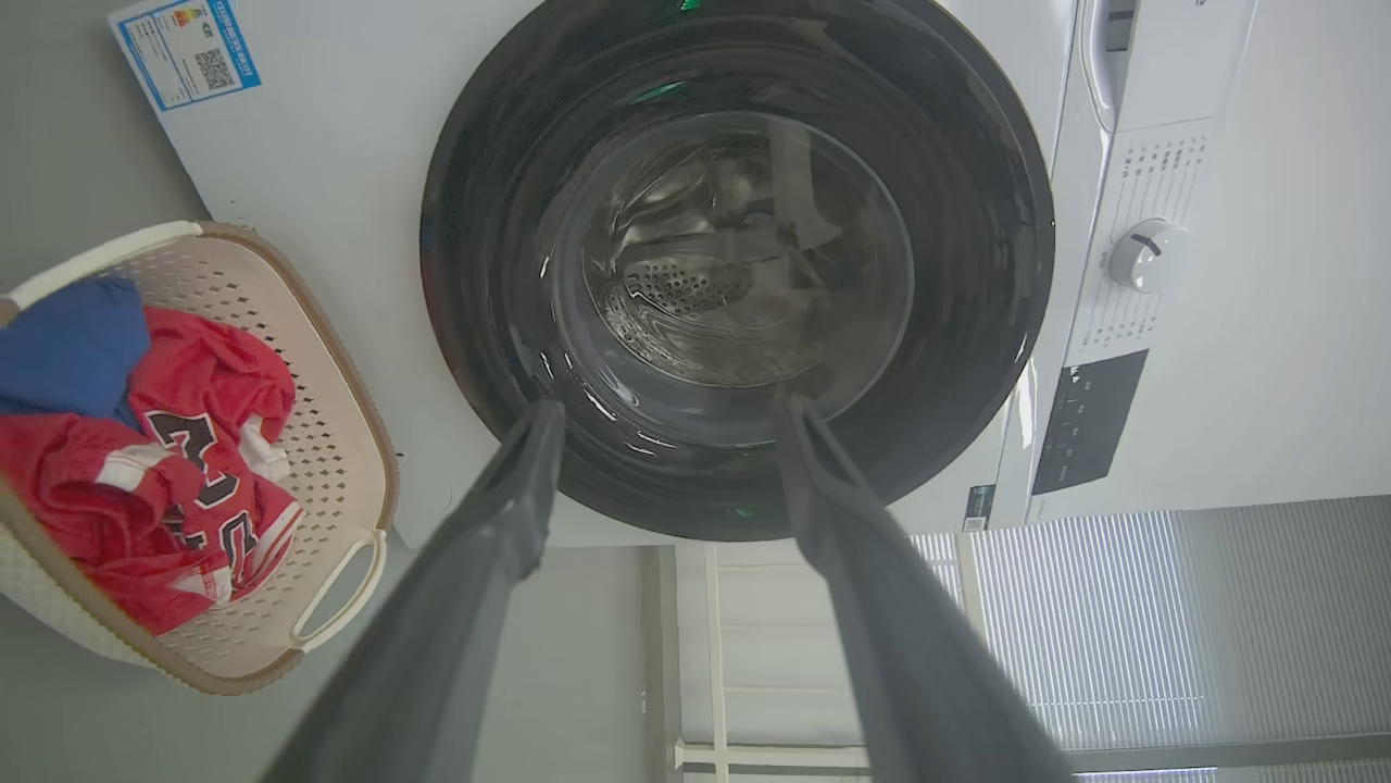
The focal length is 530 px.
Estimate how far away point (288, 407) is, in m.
0.48
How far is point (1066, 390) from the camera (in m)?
0.49
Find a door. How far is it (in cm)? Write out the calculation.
Pixel: (978, 273)
Endpoints: (422, 270), (1052, 270)
Apparent size = 1052 - 422 = 630 px
Real size: about 49.3 cm
Distance from the camera = focal length * real size / apparent size = 530 * 49.3 / 630 = 41.5 cm
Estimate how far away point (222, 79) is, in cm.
40.2
